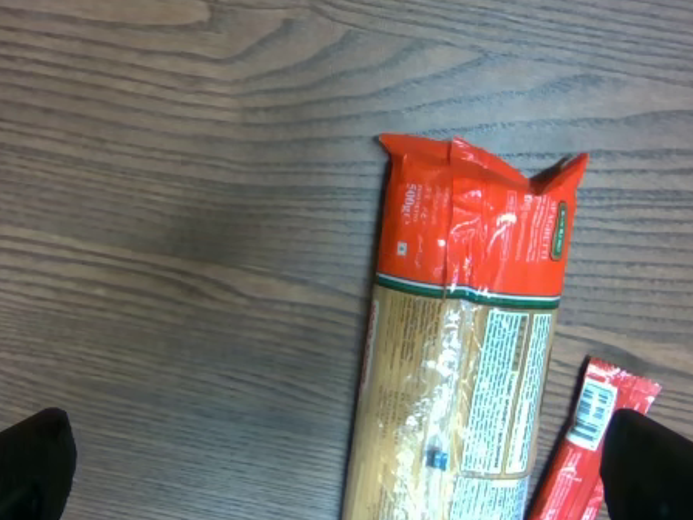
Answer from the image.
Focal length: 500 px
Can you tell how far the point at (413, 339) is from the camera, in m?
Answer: ~0.218 meters
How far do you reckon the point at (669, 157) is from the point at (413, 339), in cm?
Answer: ~15.2 centimeters
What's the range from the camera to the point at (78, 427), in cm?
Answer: ~25.8 centimeters
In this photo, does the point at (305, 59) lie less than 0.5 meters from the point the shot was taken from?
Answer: yes
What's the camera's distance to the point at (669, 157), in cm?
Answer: ~24.2 centimeters
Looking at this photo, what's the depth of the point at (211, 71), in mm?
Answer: ~236 millimeters
